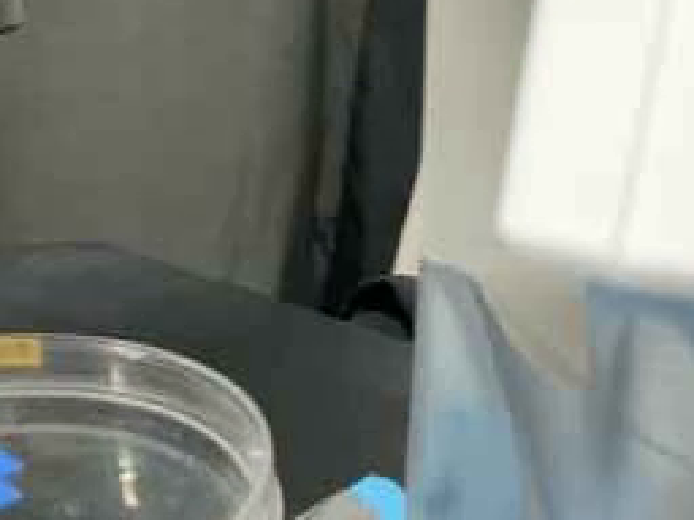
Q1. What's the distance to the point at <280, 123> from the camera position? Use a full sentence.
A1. From where the picture was taken, the point at <280, 123> is about 0.954 metres away.

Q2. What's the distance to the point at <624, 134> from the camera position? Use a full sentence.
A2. From where the picture was taken, the point at <624, 134> is about 0.069 metres away.

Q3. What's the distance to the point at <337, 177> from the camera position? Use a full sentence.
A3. From where the picture was taken, the point at <337, 177> is about 0.983 metres away.

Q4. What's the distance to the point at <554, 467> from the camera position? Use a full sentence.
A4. From where the picture was taken, the point at <554, 467> is about 0.105 metres away.

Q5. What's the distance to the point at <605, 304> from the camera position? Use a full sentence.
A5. From where the picture was taken, the point at <605, 304> is about 0.097 metres away.

